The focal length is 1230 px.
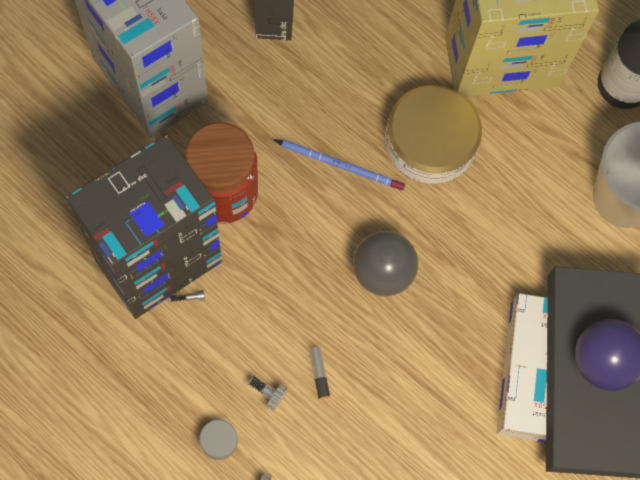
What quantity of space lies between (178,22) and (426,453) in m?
0.412

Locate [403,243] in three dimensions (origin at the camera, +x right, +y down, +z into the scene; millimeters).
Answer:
(71, 3, 1042)

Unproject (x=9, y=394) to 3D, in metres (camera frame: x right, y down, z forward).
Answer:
(-0.263, 0.131, 1.040)

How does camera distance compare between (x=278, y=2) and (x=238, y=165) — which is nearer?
(x=238, y=165)

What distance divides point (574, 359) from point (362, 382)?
0.594ft

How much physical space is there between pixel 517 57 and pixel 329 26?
0.620 feet

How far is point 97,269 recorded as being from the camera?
1.077 m

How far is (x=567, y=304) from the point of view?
101.6 centimetres

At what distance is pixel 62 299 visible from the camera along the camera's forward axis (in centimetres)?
106.7

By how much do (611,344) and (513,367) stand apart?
104 mm

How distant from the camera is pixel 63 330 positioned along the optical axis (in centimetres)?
105.9

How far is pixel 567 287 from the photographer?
102.0 cm

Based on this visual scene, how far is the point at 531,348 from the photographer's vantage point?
3.390ft

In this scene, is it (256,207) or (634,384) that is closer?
(634,384)

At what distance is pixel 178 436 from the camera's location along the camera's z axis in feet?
3.397

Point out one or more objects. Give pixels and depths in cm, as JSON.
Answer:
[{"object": "can", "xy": [433, 134], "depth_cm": 109.0}, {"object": "box", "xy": [514, 43], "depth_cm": 104.5}]

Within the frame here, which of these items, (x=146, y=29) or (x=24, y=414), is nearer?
(x=146, y=29)

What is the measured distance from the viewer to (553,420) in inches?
38.85
